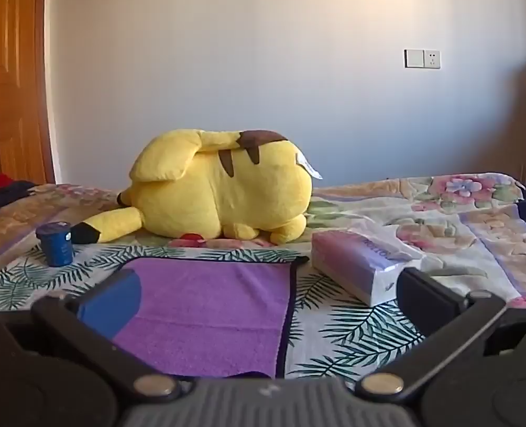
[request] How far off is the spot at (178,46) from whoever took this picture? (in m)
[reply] around 1.644 m
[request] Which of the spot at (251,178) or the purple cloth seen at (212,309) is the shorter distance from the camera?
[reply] the purple cloth seen at (212,309)
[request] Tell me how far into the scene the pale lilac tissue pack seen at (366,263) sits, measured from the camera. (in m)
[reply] around 0.470 m
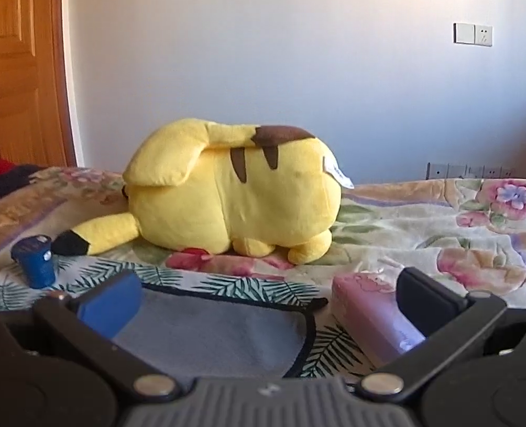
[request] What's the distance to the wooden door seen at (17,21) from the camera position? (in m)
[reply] around 1.320 m
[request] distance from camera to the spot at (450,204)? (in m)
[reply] around 0.763 m
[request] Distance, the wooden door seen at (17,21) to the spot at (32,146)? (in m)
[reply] around 0.587 m
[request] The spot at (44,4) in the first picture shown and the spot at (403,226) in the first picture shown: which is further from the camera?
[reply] the spot at (44,4) in the first picture shown
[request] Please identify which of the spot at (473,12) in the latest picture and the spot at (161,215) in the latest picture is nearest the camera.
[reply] the spot at (161,215) in the latest picture
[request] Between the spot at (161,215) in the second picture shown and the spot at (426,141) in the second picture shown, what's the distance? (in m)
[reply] around 1.212 m
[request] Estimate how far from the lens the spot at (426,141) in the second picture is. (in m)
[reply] around 1.461 m
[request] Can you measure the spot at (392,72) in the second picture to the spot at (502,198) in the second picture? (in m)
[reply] around 0.836 m
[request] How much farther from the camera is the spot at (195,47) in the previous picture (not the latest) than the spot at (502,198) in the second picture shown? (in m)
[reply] 0.897 m
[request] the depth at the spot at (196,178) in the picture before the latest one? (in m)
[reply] around 0.751 m
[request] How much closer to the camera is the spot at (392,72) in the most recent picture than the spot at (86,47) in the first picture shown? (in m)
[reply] 0.309 m
